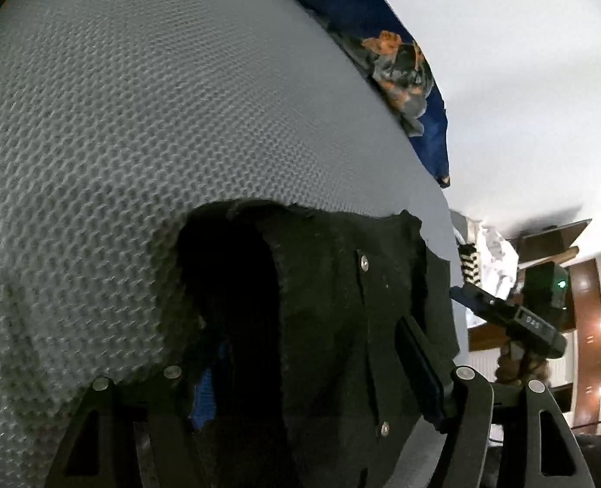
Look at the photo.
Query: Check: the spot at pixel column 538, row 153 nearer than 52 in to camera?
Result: Yes
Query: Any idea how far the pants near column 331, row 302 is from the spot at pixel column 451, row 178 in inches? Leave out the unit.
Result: 39.1
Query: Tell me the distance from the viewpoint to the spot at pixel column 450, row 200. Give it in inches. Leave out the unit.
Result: 41.3
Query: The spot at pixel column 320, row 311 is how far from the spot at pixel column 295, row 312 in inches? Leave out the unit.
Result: 0.7
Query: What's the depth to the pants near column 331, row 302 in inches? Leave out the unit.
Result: 4.8
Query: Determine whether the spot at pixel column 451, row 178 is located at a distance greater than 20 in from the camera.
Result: Yes
